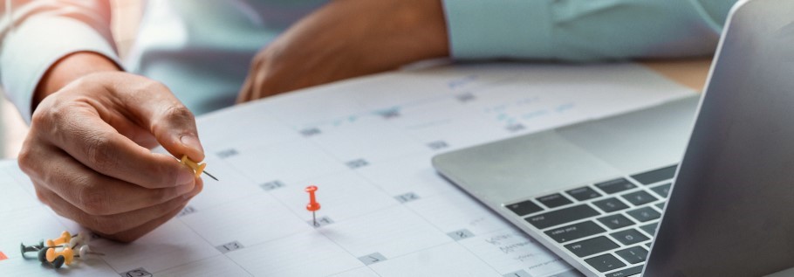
**distance camera the keyboard key at column 561, row 216
(Unit: inches) Number only.**
27.2

**distance camera the spot at column 736, row 190
(Unit: inches) Number only.**
22.8

**distance camera the spot at column 701, row 135
(Unit: inches) Number only.**
22.2

**distance camera the spot at column 474, row 165
(Unit: inches) Number only.**
29.3

**distance camera the spot at column 251, row 225
(Unit: inches) Number only.**
27.4

**distance the spot at column 736, row 190 and the keyboard key at column 561, row 216
(Unit: inches) Number only.**
5.1

